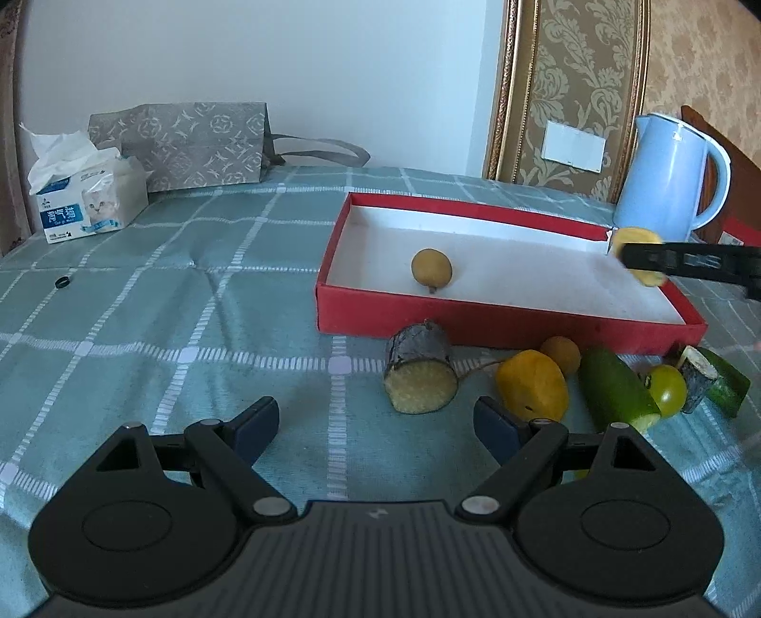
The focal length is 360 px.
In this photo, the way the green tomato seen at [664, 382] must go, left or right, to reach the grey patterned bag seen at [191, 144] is left.
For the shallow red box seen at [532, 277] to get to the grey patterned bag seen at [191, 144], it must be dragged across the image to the left.
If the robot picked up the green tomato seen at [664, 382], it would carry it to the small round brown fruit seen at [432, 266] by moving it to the left in the frame.
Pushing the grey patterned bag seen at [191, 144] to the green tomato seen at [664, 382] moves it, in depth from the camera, closer
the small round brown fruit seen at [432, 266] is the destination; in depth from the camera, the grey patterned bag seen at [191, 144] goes closer
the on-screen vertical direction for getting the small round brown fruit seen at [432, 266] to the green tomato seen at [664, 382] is down
